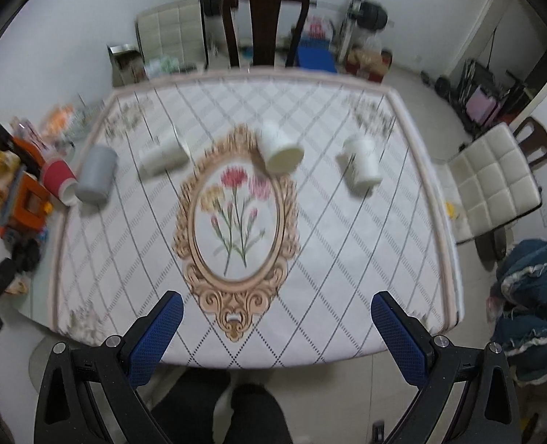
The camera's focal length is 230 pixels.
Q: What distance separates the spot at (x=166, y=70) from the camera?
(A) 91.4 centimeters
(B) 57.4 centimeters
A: (A)
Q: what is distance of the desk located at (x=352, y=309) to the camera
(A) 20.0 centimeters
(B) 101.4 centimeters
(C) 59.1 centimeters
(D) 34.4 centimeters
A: (D)
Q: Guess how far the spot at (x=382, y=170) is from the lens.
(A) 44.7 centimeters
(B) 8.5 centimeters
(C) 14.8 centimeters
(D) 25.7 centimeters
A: (A)
